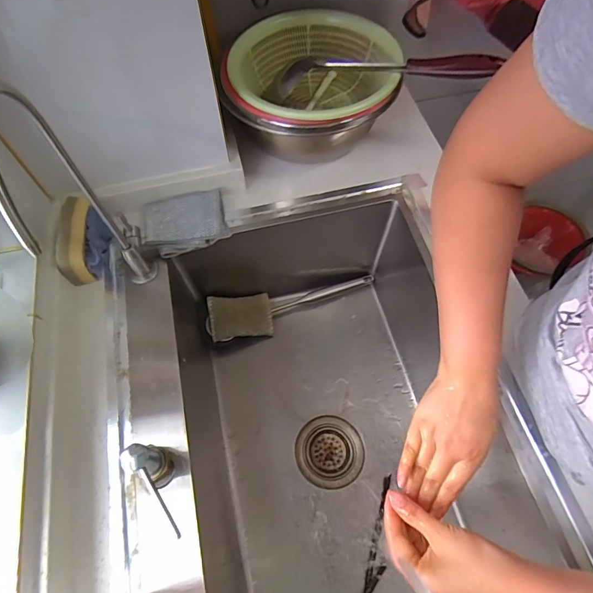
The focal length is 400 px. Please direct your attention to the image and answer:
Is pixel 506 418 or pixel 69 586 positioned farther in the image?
pixel 506 418

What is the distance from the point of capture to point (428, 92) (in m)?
0.894

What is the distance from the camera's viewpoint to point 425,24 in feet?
2.213

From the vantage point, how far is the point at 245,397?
2.231 ft

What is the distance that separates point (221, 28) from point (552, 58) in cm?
55.6

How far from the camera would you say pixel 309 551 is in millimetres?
585

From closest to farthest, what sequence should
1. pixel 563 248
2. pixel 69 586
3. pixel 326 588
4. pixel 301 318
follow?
1. pixel 69 586
2. pixel 326 588
3. pixel 301 318
4. pixel 563 248

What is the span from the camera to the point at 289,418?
2.203ft

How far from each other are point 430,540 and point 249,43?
2.211 ft

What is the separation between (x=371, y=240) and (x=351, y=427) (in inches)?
12.58

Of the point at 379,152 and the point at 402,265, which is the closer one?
the point at 379,152

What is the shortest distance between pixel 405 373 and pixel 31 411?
0.550 metres

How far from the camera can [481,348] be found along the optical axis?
411mm

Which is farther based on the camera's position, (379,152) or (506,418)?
(379,152)

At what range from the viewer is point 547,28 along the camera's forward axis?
25.9 cm

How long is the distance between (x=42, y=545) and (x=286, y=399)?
39.3cm

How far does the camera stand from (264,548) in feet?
1.910

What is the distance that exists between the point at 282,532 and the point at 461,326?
415mm

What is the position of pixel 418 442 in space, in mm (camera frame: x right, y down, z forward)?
(129, 157, 432)

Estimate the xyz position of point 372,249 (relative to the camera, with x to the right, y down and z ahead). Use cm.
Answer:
(13.7, -8.4, 73.7)

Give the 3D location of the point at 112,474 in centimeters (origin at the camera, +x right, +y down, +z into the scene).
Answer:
(-20.3, 19.6, 43.1)

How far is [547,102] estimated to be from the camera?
0.921 ft

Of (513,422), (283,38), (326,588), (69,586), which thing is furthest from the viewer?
(283,38)
